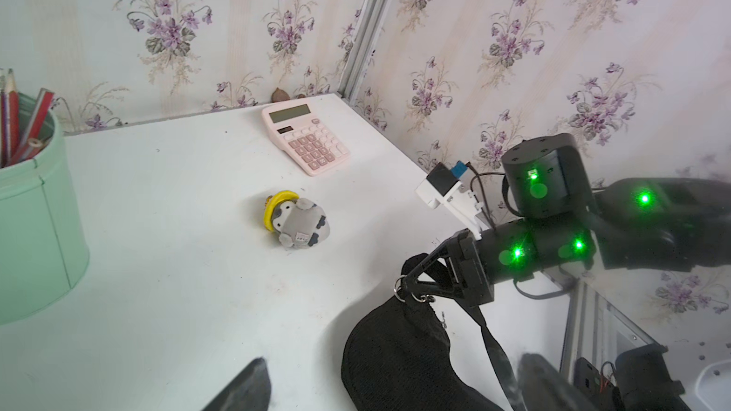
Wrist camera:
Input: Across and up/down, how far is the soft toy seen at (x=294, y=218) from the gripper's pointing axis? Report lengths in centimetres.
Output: left by 14 centimetres; down by 12 centimetres
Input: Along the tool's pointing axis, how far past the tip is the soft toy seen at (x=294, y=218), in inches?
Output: about 11 inches
